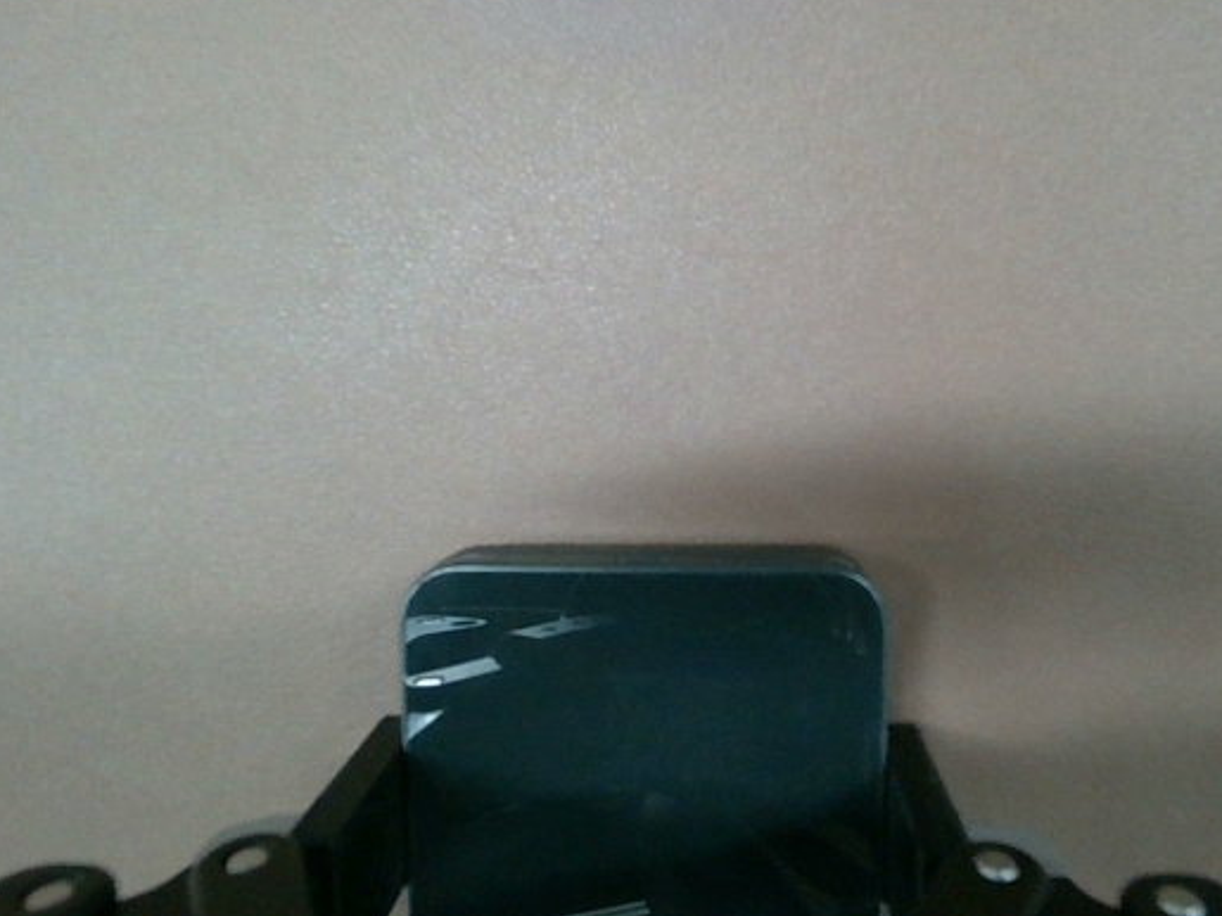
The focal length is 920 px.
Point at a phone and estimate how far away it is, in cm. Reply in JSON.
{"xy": [646, 727], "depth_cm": 13.3}
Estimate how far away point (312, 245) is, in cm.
15.5
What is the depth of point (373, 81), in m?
0.153
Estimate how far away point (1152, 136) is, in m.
0.142
